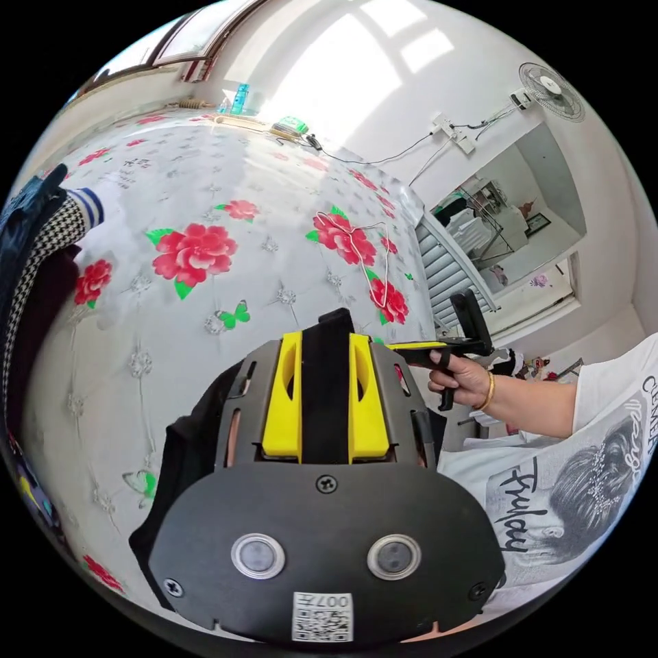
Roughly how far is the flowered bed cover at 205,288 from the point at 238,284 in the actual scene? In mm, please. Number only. 51
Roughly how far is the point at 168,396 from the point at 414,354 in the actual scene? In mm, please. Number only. 320
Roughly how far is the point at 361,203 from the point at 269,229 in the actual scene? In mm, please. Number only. 503
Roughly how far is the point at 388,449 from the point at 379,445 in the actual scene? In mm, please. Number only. 5
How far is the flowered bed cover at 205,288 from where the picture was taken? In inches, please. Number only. 9.6
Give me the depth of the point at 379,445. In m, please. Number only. 0.062
